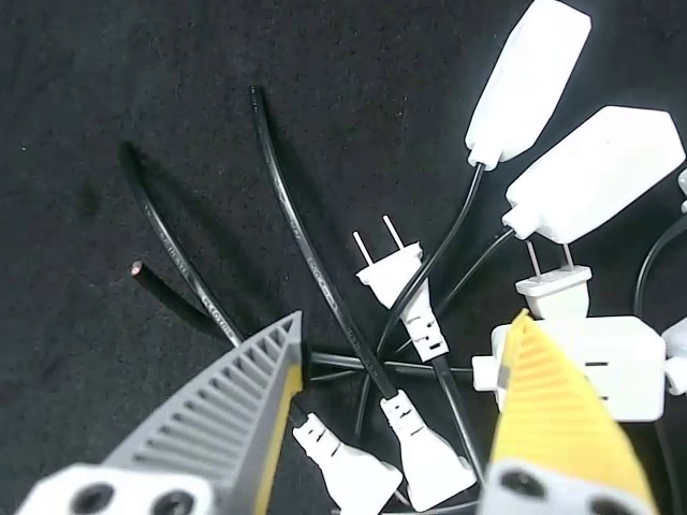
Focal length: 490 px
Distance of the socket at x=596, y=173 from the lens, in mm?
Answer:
Somewhere near 159 millimetres.
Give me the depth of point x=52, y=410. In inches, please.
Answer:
7.1 inches or so.
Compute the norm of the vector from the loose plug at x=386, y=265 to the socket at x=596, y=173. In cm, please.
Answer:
About 7.4 centimetres apart.
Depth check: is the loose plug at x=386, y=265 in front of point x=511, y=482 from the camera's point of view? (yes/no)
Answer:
No
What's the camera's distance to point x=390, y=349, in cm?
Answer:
17.9 centimetres.
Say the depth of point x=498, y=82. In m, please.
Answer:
Close to 0.164 metres.
